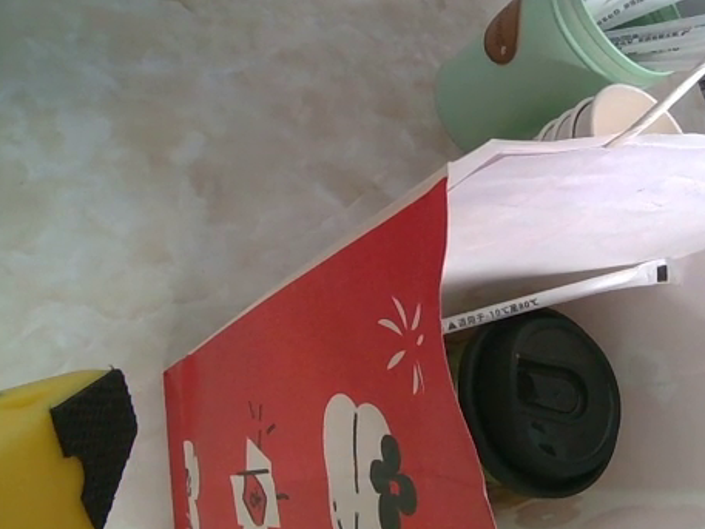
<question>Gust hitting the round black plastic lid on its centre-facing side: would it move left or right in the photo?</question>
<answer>right</answer>
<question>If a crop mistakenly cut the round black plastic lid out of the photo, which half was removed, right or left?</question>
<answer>right</answer>
